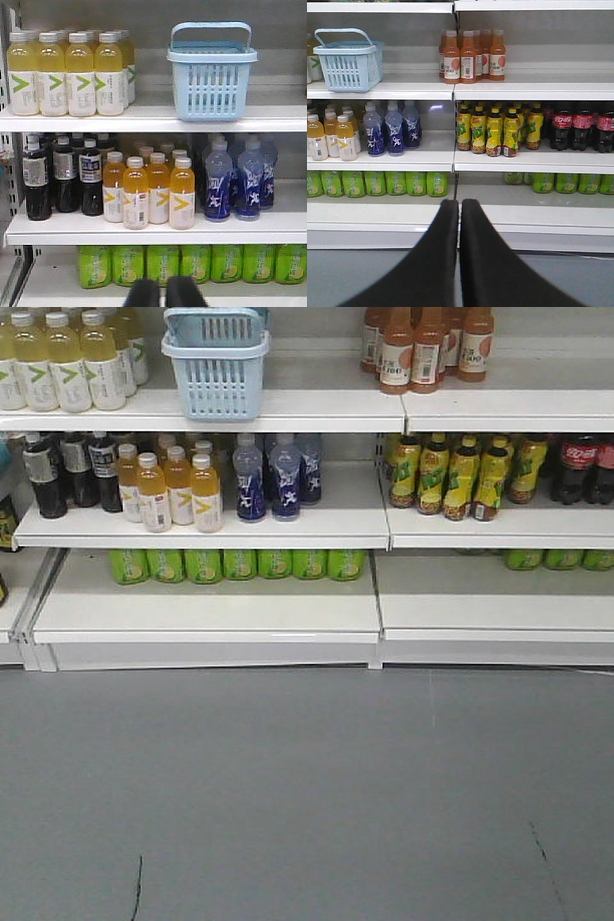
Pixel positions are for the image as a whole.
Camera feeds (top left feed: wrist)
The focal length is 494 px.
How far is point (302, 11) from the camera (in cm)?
142.3
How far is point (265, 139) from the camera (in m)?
1.380
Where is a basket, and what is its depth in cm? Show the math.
Location: (213, 79)
Opposite edges: (172, 71), (250, 71)
Apparent span = 250 - 172 = 78 px
Real span ≈ 17.4 cm
Distance = focal length × real span / apparent span = 494 × 17.4 / 78 = 110.2 cm
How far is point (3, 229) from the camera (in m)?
1.632
